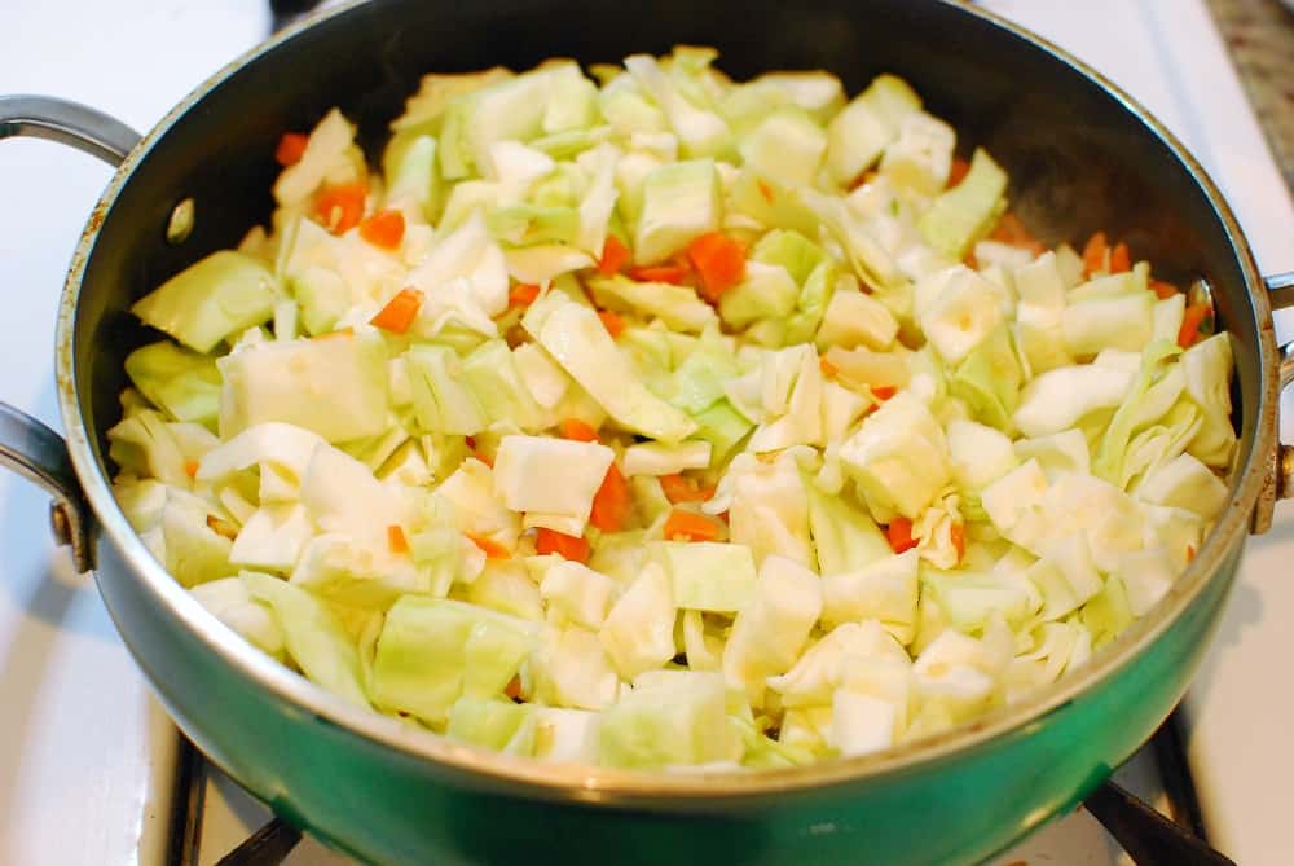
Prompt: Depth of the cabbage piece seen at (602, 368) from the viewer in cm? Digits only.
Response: 45.6

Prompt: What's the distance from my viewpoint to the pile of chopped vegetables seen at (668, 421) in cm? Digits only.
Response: 45.4

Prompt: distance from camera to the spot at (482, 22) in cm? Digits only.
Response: 51.3

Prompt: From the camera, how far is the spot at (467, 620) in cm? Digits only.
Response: 40.6

